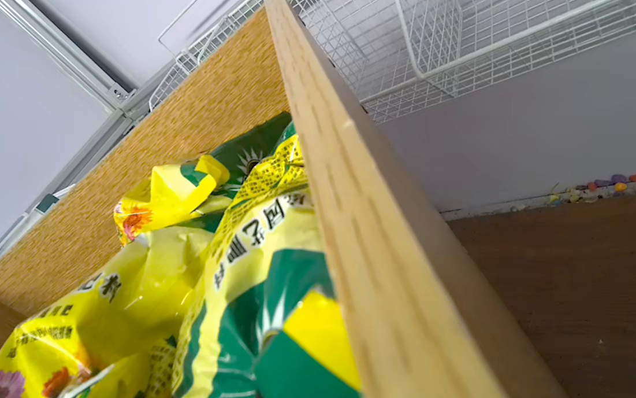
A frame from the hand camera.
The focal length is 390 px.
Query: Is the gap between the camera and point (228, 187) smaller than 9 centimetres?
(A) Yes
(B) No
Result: (B)
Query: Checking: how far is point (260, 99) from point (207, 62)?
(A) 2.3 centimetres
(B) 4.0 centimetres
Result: (B)
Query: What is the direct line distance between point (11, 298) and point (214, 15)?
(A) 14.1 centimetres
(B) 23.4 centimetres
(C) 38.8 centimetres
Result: (C)
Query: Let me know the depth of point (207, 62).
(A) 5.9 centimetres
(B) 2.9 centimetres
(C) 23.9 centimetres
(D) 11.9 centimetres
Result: (C)
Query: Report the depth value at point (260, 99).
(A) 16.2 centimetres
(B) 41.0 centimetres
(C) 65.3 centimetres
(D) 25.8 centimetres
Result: (D)
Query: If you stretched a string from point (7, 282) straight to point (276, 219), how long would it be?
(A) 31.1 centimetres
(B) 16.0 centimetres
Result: (A)
